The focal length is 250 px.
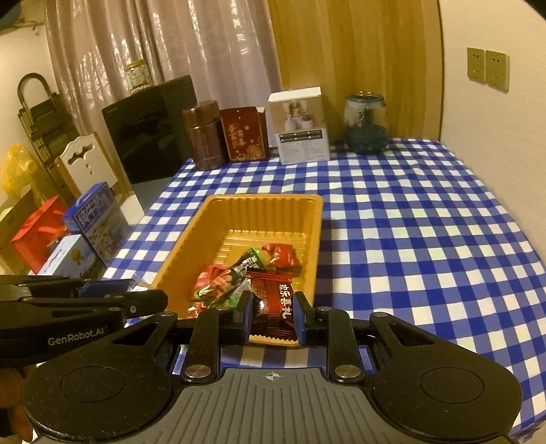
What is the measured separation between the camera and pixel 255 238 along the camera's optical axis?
458 mm

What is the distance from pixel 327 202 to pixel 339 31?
0.490m

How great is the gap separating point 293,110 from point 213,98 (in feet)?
3.738

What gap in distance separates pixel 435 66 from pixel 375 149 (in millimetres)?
359

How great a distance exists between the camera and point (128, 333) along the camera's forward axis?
7.1 centimetres

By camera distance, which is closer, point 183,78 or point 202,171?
point 202,171

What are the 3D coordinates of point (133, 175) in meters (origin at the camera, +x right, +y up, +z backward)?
(-0.602, 0.265, -0.972)

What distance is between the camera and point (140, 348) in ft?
0.202

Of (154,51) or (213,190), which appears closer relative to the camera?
(213,190)

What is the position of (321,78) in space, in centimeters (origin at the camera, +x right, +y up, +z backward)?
(14.1, 44.4, -61.2)

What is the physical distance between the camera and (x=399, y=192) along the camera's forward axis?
0.490 m

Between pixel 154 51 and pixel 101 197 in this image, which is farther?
pixel 154 51

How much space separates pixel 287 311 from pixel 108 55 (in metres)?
2.044

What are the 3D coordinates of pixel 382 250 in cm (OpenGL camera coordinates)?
(17.5, -2.2, -38.0)

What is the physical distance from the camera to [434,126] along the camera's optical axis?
0.644m

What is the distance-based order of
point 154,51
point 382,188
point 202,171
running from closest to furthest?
point 382,188 → point 202,171 → point 154,51

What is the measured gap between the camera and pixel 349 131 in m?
0.623

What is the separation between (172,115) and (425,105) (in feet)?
2.806

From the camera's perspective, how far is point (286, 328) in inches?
5.06

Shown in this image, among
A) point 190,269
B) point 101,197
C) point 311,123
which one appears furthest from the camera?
point 101,197

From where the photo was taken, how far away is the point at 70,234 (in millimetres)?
749

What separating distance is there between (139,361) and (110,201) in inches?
41.02

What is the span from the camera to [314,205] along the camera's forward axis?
413 mm
